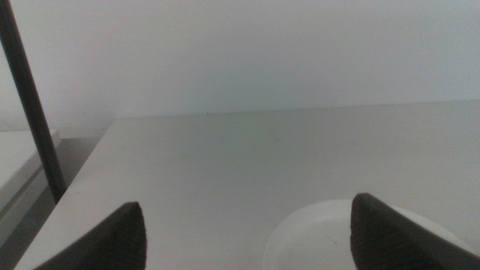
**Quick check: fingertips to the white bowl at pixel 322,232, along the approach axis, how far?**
18.4 cm

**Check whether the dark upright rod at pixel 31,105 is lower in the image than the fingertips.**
no

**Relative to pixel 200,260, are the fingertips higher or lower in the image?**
higher

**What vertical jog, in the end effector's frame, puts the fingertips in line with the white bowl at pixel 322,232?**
down: 15.0 cm

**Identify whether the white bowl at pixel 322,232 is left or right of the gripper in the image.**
right

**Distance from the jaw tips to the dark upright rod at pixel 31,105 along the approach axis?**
28.1 cm

